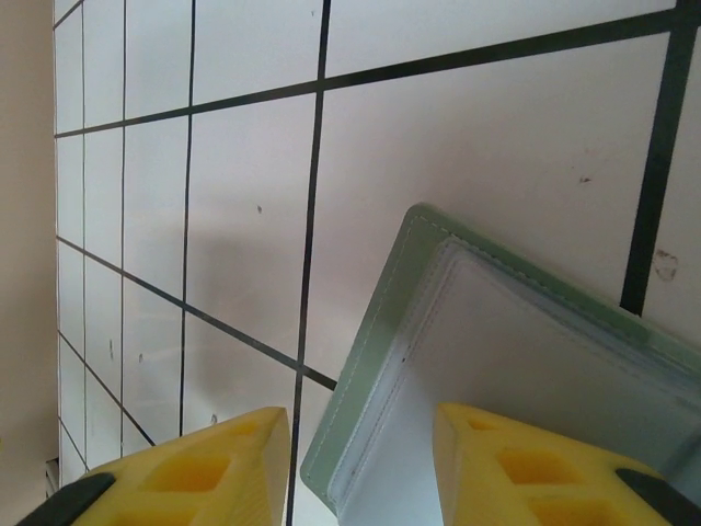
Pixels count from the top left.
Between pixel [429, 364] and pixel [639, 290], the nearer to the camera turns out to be pixel [639, 290].
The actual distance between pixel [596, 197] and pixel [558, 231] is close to 0.01 meters.
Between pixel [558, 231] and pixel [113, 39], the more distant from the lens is pixel [113, 39].
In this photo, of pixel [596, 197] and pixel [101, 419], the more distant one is pixel [101, 419].
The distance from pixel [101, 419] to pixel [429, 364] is 0.35 meters.
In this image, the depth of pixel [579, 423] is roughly 0.09 meters.
